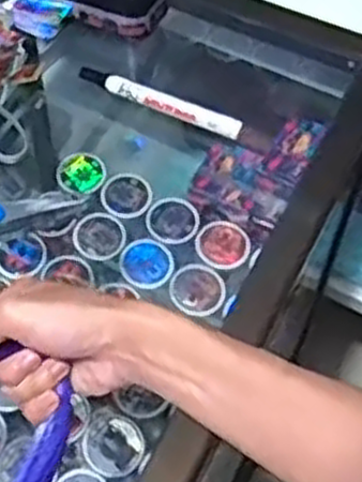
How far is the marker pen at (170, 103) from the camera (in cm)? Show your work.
Opposite edges: (79, 72), (240, 132)
True span across the view ≈ 14.5 cm
Span in pixels = √((240 - 79)² + (132 - 72)²) = 172 px
Focal length ≈ 820 px
Depth = focal length · true span / span in pixels = 820 · 14.5 / 172 = 69.1 cm
